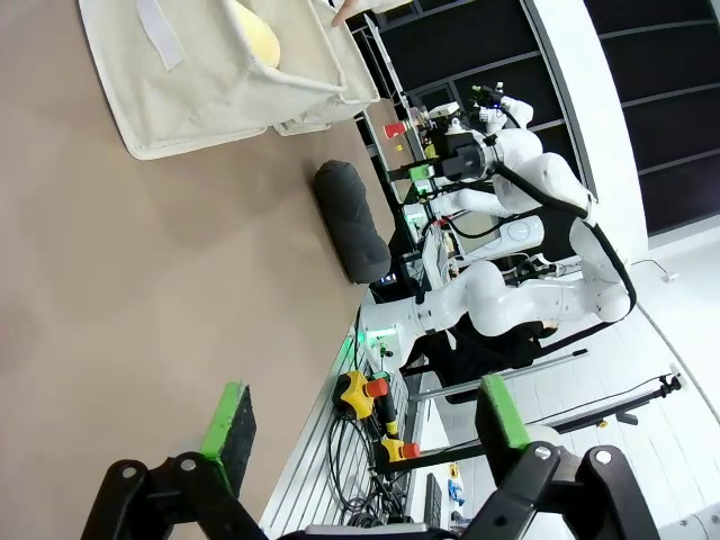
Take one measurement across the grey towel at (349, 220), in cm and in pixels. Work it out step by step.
Actual span ≈ 21.2 cm
Edges: (327, 161), (374, 282)
Span in pixels = √((374 - 327)² + (282 - 161)²) = 130 px
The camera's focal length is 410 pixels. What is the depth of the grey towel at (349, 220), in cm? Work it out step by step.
Depth = focal length × actual span / span in pixels = 410 × 21.2 / 130 = 66.9 cm
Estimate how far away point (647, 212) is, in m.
3.928
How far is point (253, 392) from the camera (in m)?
0.366
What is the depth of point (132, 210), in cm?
28.3
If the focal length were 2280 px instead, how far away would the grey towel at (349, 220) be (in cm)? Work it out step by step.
Depth = focal length × actual span / span in pixels = 2280 × 21.2 / 130 = 371.8 cm
